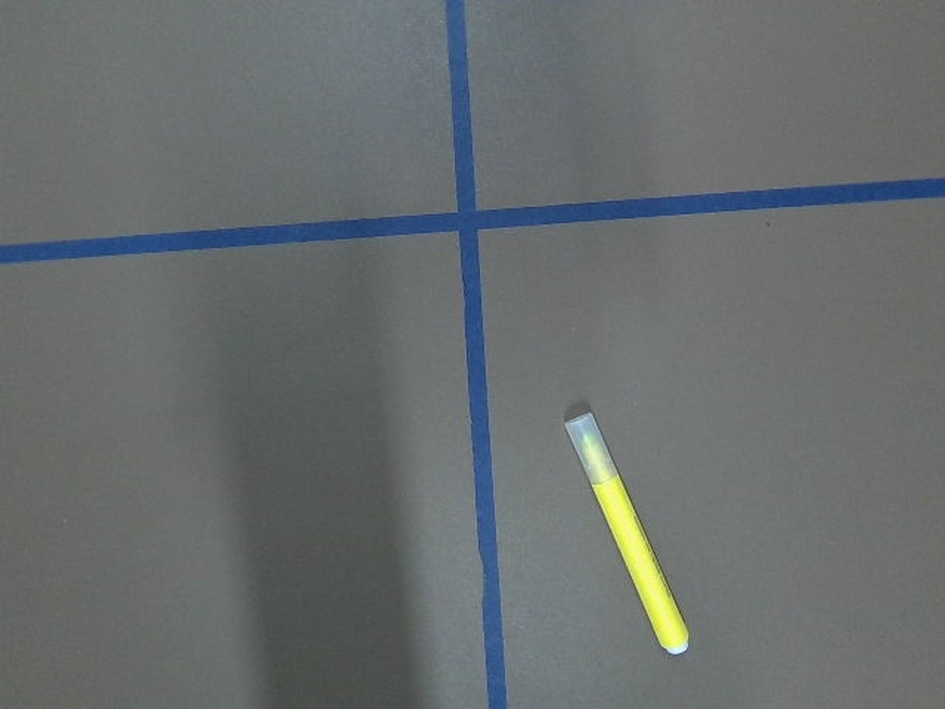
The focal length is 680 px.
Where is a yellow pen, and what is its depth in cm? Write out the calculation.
Location: (628, 536)
Endpoints: (577, 416), (681, 652)
Size in pixels = √((681 - 577)² + (652 - 416)²) = 258 px
Physical size ≈ 13.9 cm
Depth = focal length × physical size / size in pixels = 680 × 13.9 / 258 = 36.6 cm
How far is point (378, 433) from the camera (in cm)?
37.2
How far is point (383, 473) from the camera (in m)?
0.373
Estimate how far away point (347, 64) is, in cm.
36.8
